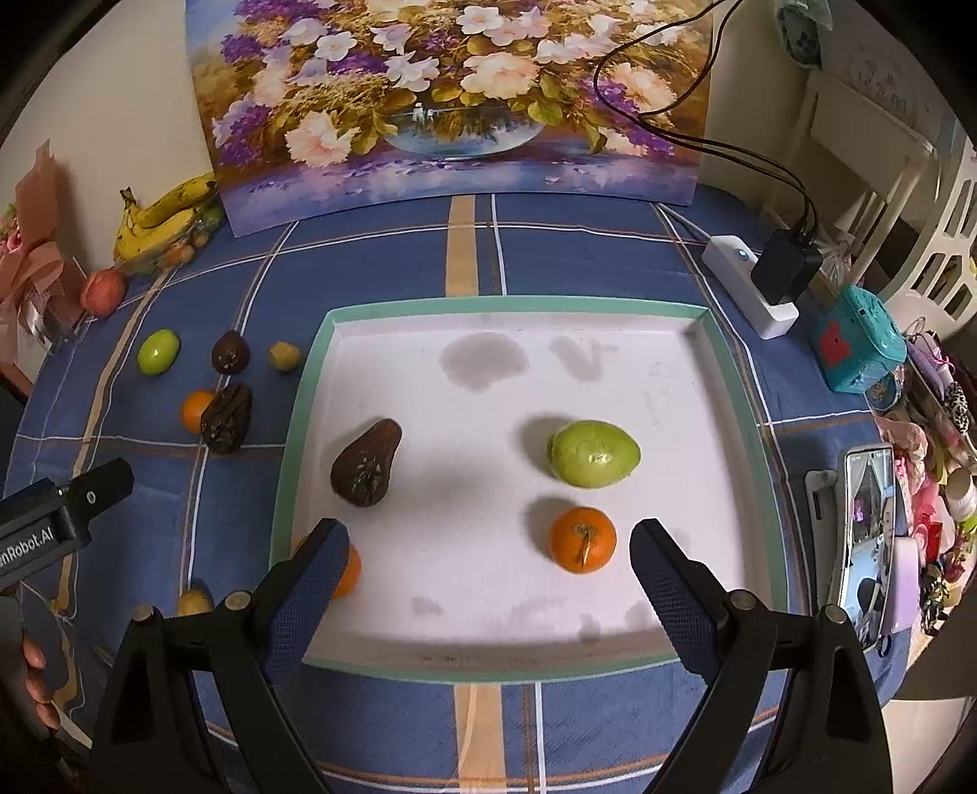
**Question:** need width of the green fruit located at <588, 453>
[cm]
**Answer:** 3.6 centimetres.

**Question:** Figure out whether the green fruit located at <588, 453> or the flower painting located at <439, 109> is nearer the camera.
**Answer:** The green fruit.

